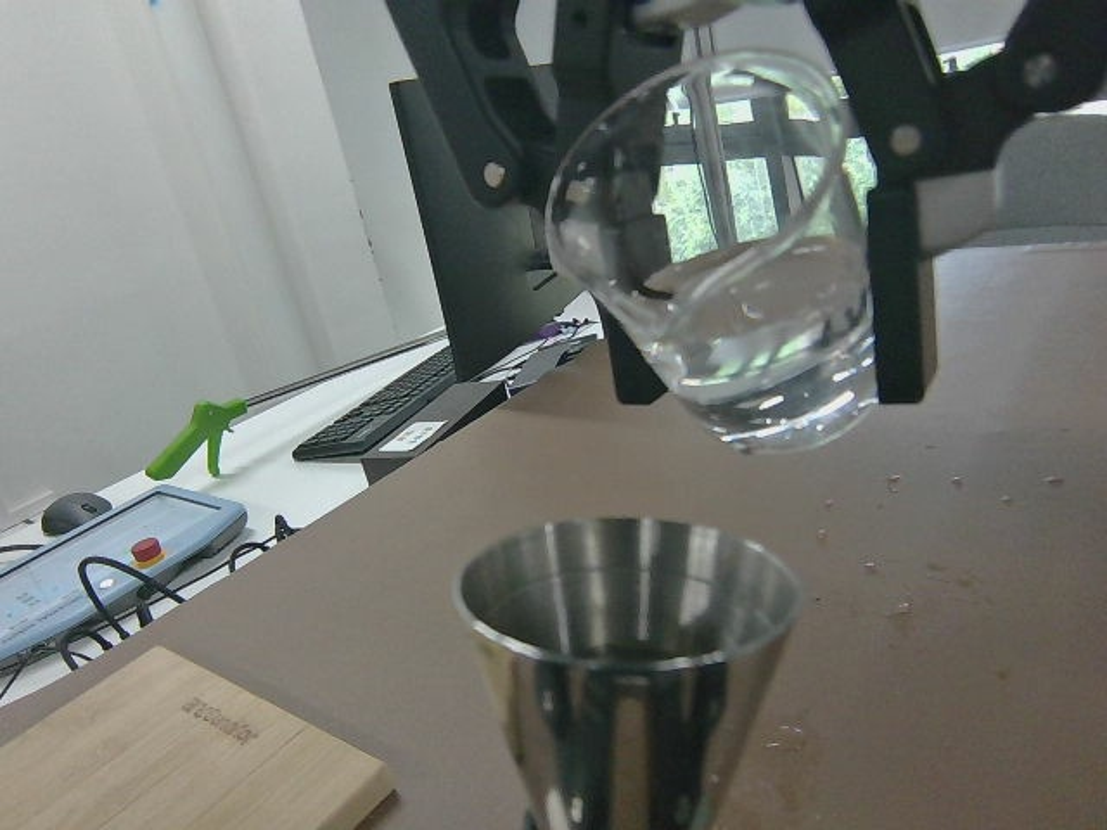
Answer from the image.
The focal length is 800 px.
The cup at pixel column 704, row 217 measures 4.6cm across.
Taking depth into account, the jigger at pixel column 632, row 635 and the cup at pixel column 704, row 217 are 7.3cm apart.
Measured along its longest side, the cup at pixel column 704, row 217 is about 6.7cm.
